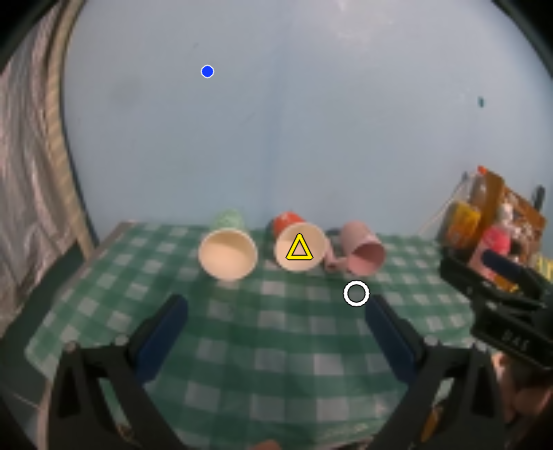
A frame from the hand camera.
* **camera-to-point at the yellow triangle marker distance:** 14.7 inches.
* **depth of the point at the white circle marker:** 12.7 inches.
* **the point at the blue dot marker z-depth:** 11.6 inches.
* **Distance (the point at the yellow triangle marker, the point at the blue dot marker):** 14.5 inches.
